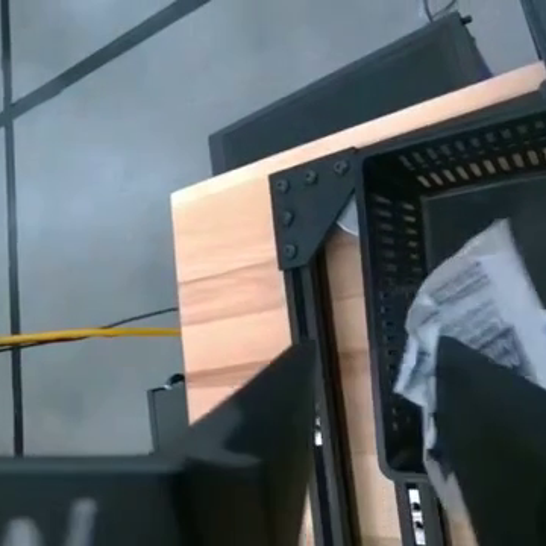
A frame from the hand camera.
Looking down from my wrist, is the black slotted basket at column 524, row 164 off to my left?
no
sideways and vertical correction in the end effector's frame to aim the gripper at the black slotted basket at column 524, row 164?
right by 80 mm / up by 26 mm
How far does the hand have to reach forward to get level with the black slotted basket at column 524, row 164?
144 mm
